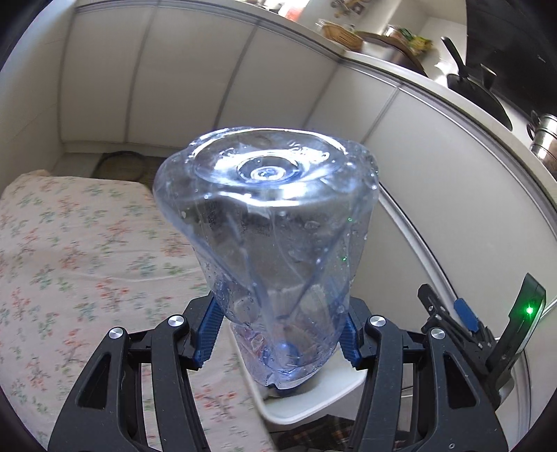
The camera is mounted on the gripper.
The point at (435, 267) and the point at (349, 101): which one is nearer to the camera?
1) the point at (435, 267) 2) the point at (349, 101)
1)
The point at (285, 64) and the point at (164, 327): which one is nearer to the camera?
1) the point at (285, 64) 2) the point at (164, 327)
2)
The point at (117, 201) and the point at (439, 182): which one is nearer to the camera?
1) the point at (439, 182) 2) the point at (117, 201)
2)
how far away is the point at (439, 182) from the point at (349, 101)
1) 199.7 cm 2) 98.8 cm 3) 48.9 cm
3)
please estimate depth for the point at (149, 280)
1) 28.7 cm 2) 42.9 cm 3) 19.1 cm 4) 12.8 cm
1)
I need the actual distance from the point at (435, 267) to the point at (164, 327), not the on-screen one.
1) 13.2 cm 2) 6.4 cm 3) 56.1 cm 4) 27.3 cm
3)
